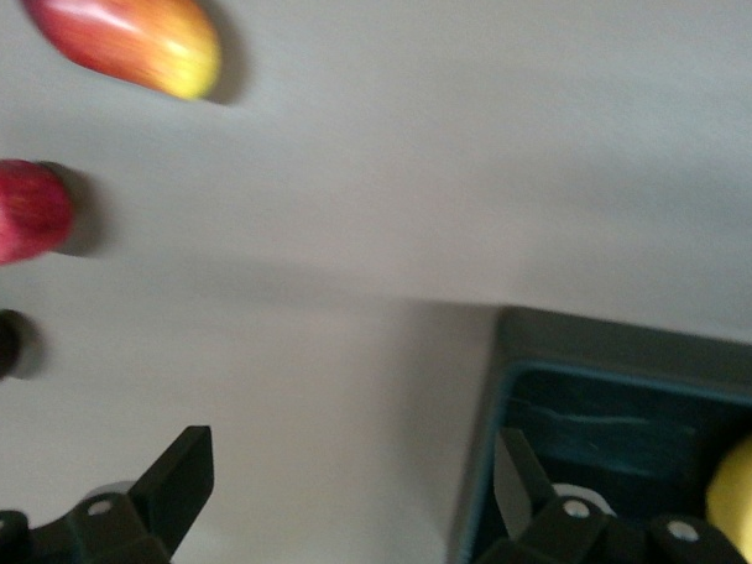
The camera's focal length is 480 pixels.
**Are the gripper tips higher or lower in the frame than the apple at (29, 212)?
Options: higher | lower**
lower

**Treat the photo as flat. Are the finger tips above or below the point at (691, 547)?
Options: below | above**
above

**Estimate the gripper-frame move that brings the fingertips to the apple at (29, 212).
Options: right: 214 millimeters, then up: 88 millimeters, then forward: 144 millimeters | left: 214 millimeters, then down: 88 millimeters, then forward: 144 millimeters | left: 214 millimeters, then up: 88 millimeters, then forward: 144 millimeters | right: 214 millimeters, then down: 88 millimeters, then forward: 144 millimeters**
left: 214 millimeters, then up: 88 millimeters, then forward: 144 millimeters

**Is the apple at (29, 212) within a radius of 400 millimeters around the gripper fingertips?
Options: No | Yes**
Yes

